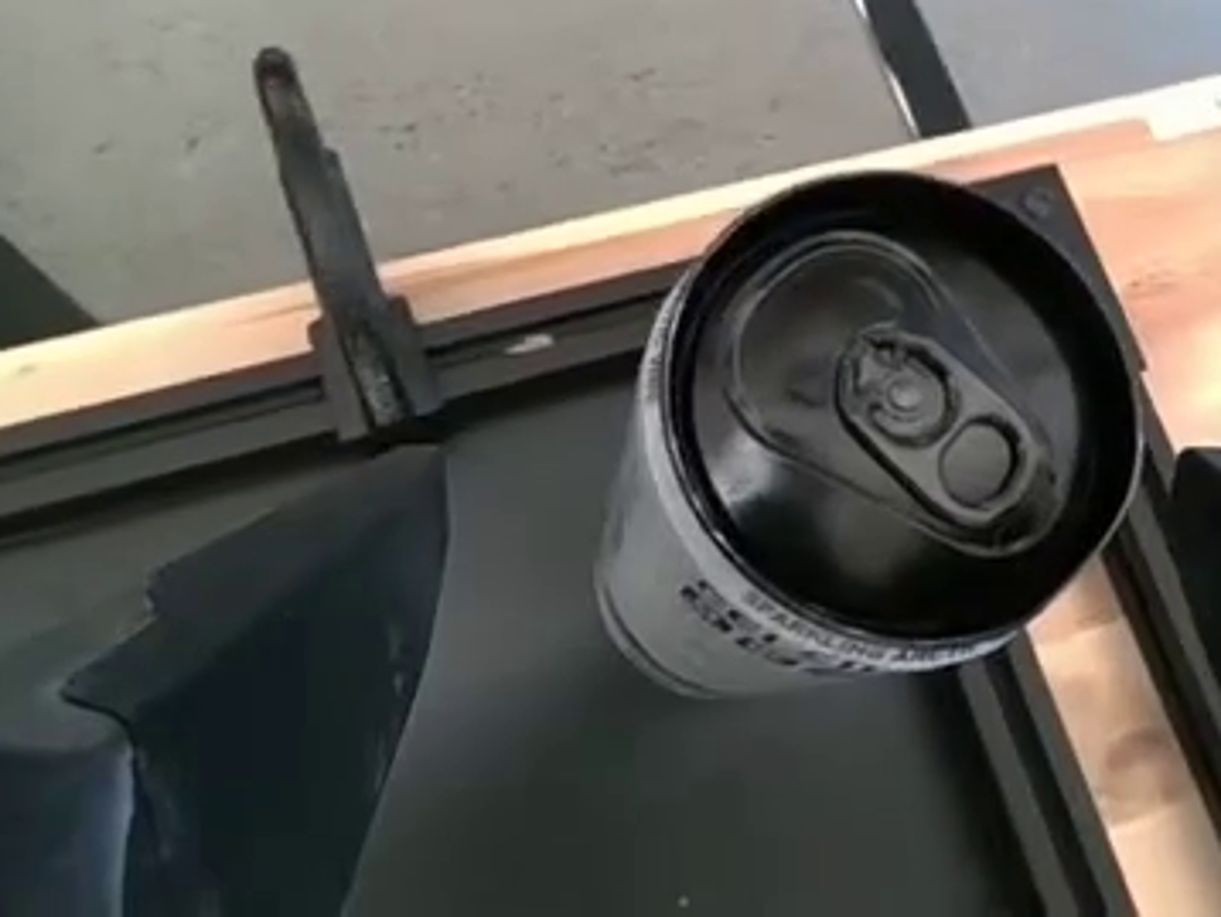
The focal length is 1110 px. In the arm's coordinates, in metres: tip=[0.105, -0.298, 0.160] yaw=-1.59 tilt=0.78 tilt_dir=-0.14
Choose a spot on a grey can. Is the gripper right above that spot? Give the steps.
Grey can: pixel (878, 448)
Spot straight below the gripper: (791, 517)
Gap right in the picture ≈ 0.009 m
Gap up in the picture ≈ 0.007 m
Picture right, in the arm's axes = (cos(yaw), sin(yaw)) = (cos(-1.59), sin(-1.59)) = (-0.019, -1.000)
Picture up, in the arm's axes = (-sin(yaw), cos(yaw)) = (1.000, -0.019)
Move = gap right × picture right + gap up × picture up = 0.009 × (-0.019, -1.000) + 0.007 × (1.000, -0.019) = (0.007, -0.009) m
New position = tip + move = (0.105, -0.298) + (0.007, -0.009) = (0.112, -0.307) m
Length of the move = √(0.007² + (-0.009)²) = 0.011 m
Lined up (within 0.02 m)? 0.011 < 0.02, so yes
